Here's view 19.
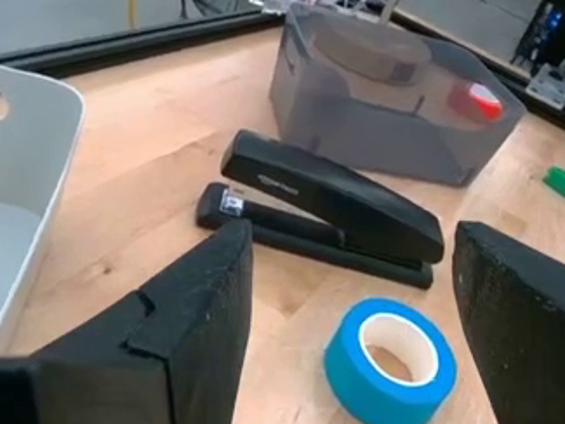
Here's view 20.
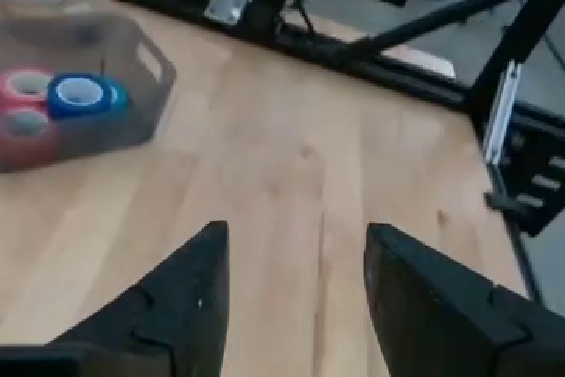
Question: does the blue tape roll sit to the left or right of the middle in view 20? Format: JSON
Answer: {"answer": "left"}

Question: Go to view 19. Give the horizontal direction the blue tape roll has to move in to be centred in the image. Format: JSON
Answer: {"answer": "left"}

